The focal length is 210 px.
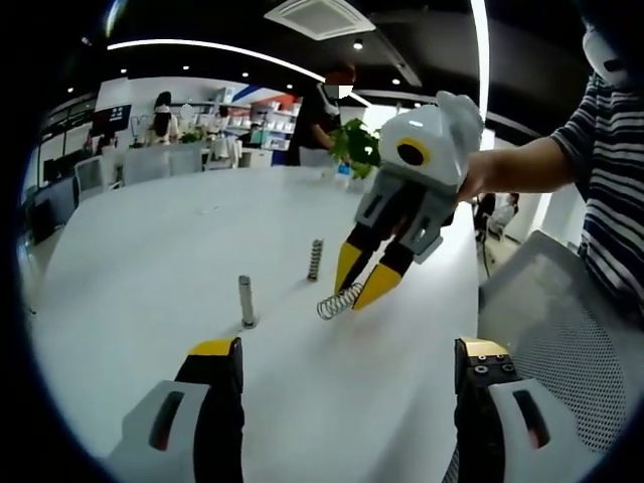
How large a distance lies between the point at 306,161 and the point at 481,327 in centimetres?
145.7

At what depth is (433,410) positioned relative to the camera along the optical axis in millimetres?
137

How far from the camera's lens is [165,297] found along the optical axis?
18.5cm

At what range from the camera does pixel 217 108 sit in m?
3.417

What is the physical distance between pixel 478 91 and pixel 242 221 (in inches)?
172.16

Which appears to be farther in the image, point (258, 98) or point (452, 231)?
point (258, 98)

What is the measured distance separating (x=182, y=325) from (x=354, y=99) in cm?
587.5

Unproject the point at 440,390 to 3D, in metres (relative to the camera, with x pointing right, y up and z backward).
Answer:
(0.097, -0.140, -0.157)

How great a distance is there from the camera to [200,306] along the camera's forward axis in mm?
195

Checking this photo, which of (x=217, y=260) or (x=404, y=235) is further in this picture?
(x=217, y=260)

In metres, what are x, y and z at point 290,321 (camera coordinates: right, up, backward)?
(-0.054, -0.079, -0.213)

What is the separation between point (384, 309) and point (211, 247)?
28.4 cm

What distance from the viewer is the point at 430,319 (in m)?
0.255

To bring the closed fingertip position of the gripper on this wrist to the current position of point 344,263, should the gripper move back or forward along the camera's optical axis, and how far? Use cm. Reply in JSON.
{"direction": "forward", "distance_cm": 6.9}

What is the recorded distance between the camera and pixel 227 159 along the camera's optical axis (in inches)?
92.67

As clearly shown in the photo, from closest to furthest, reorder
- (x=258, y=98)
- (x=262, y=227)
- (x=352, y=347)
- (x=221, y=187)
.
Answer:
(x=352, y=347), (x=262, y=227), (x=221, y=187), (x=258, y=98)

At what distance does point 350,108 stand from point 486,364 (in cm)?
589.2

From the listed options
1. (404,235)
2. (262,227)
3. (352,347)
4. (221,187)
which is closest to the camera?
(404,235)

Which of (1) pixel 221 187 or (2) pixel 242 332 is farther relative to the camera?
(1) pixel 221 187

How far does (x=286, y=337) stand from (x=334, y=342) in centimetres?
4.9

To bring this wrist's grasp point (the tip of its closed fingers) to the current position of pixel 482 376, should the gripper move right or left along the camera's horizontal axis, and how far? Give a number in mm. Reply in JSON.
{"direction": "right", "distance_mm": 54}

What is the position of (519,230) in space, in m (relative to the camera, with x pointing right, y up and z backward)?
(3.826, 0.354, -3.381)

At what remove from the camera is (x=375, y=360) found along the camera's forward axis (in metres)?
0.187

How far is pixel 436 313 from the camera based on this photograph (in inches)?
10.52

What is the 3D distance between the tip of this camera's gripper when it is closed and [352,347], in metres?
0.094

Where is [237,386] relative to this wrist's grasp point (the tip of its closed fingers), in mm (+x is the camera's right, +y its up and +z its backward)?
(-50, -4, 43)

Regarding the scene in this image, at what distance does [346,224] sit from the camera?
50.7 centimetres
